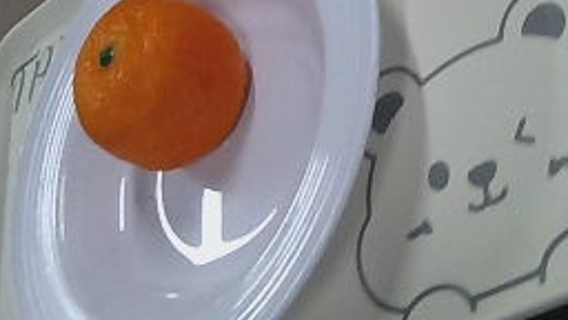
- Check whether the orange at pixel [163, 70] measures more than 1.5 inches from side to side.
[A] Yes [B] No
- [A] Yes
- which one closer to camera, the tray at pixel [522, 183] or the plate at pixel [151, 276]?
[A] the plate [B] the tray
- [B] the tray
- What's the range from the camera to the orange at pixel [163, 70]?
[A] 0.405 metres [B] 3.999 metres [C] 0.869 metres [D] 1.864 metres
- [A] 0.405 metres
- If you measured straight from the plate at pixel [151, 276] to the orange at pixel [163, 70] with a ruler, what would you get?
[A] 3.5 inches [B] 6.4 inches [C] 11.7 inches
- [A] 3.5 inches
